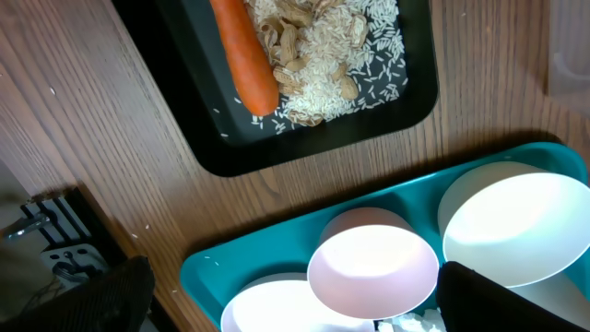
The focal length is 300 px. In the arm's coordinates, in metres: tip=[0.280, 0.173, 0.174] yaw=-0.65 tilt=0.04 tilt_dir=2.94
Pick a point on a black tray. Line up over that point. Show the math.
Black tray: at (171, 24)
Spot straight below the gripper: (302, 112)
Error right in the image: about -0.102 m
Error up in the image: about 0.065 m
Image right, in the arm's axes = (cos(yaw), sin(yaw)) = (cos(-0.65), sin(-0.65)) = (0.796, -0.605)
Image up, in the arm's axes = (-sin(yaw), cos(yaw)) = (0.605, 0.796)
Move = error right * image right + error up * image up = -0.102 * (0.796, -0.605) + 0.065 * (0.605, 0.796) = (-0.042, 0.113) m
New position = tip + move = (0.280, 0.173) + (-0.042, 0.113) = (0.238, 0.286) m
Length of the move = sqrt((-0.042)^2 + 0.113^2) = 0.121 m
Lined up before the move (within 0.02 m)? 0.121 >= 0.02, so no
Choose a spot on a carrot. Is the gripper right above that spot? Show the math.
Carrot: at (256, 87)
Spot straight below the gripper: (302, 112)
Error right in the image: about -0.034 m
Error up in the image: about 0.025 m
Image right, in the arm's axes = (cos(yaw), sin(yaw)) = (cos(-0.65), sin(-0.65)) = (0.796, -0.605)
Image up, in the arm's axes = (-sin(yaw), cos(yaw)) = (0.605, 0.796)
Move = error right * image right + error up * image up = -0.034 * (0.796, -0.605) + 0.025 * (0.605, 0.796) = (-0.012, 0.040) m
New position = tip + move = (0.280, 0.173) + (-0.012, 0.040) = (0.268, 0.213) m
Length of the move = sqrt((-0.012)^2 + 0.040^2) = 0.042 m
Lined up (within 0.02 m)? 0.042 >= 0.02, so no
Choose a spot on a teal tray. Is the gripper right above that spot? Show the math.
Teal tray: at (273, 250)
Spot straight below the gripper: (302, 112)
Error right in the image: about -0.029 m
Error up in the image: about -0.159 m
Image right, in the arm's axes = (cos(yaw), sin(yaw)) = (cos(-0.65), sin(-0.65)) = (0.796, -0.605)
Image up, in the arm's axes = (-sin(yaw), cos(yaw)) = (0.605, 0.796)
Move = error right * image right + error up * image up = -0.029 * (0.796, -0.605) + (-0.159) * (0.605, 0.796) = (-0.119, -0.109) m
New position = tip + move = (0.280, 0.173) + (-0.119, -0.109) = (0.161, 0.064) m
Length of the move = sqrt((-0.119)^2 + (-0.109)^2) = 0.161 m
Lined up (within 0.02 m)? 0.161 >= 0.02, so no
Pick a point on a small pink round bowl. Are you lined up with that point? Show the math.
Small pink round bowl: at (373, 264)
Spot straight below the gripper: (302, 112)
Error right in the image: about 0.081 m
Error up in the image: about -0.167 m
Image right, in the arm's axes = (cos(yaw), sin(yaw)) = (cos(-0.65), sin(-0.65)) = (0.796, -0.605)
Image up, in the arm's axes = (-sin(yaw), cos(yaw)) = (0.605, 0.796)
Move = error right * image right + error up * image up = 0.081 * (0.796, -0.605) + (-0.167) * (0.605, 0.796) = (-0.037, -0.182) m
New position = tip + move = (0.280, 0.173) + (-0.037, -0.182) = (0.243, -0.009) m
Length of the move = sqrt((-0.037)^2 + (-0.182)^2) = 0.186 m
Lined up (within 0.02 m)? 0.186 >= 0.02, so no
